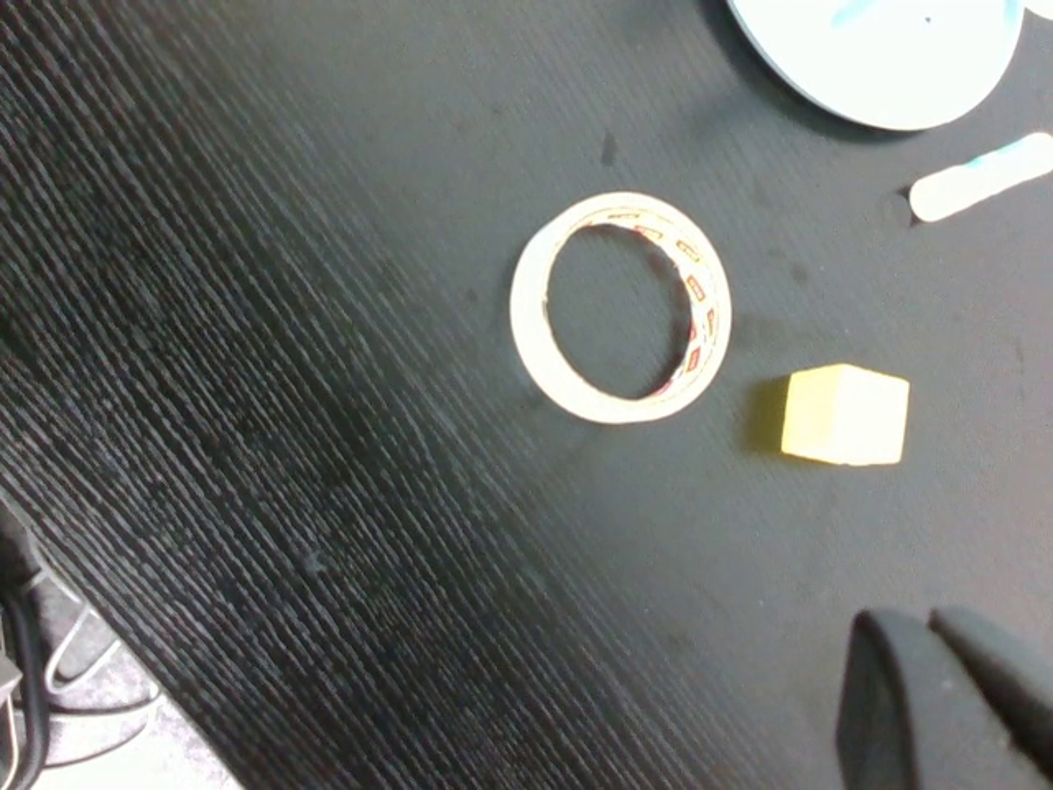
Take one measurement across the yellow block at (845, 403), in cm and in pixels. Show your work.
Physical span ≈ 4.5 cm
Edge pixels: (838, 464), (851, 366)
Span in pixels = √((851 − 838)² + (464 − 366)²) = 99 px
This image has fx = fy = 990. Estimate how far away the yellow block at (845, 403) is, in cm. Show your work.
Depth = focal length × physical span / span in pixels = 990 × 4.5 / 99 = 45.0 cm
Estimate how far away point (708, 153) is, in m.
0.479
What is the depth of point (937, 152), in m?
0.538
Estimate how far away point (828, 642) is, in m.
0.486
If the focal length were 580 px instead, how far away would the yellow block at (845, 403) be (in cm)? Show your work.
Depth = focal length × physical span / span in pixels = 580 × 4.5 / 99 = 26.4 cm
